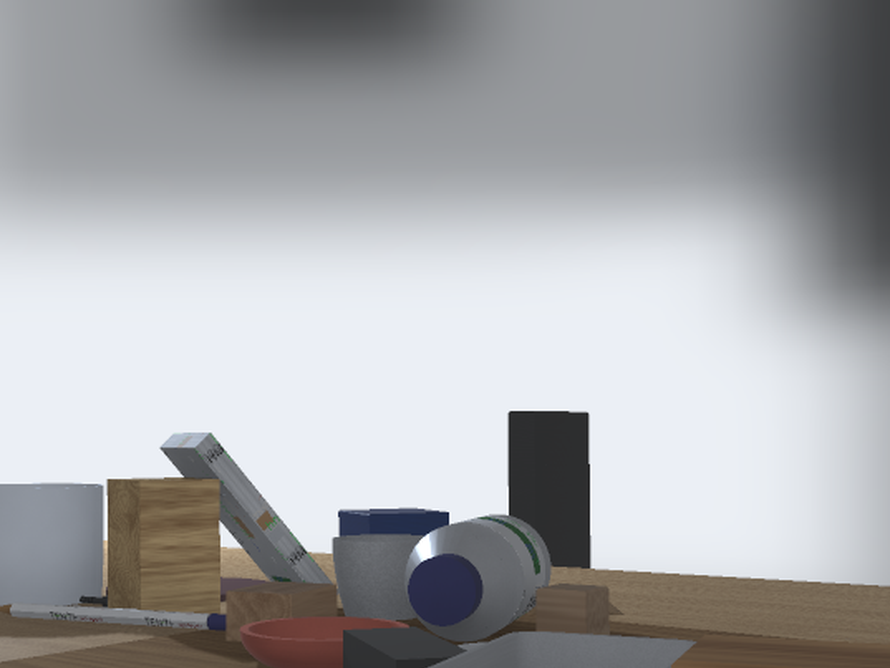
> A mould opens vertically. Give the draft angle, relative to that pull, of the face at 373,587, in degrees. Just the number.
11
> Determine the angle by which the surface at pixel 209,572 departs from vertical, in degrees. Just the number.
0
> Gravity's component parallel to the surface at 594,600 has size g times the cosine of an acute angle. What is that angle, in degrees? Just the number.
1
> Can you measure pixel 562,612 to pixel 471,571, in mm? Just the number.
53
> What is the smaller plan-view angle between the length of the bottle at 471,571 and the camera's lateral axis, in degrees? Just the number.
75
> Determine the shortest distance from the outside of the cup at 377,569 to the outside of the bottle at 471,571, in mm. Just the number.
9
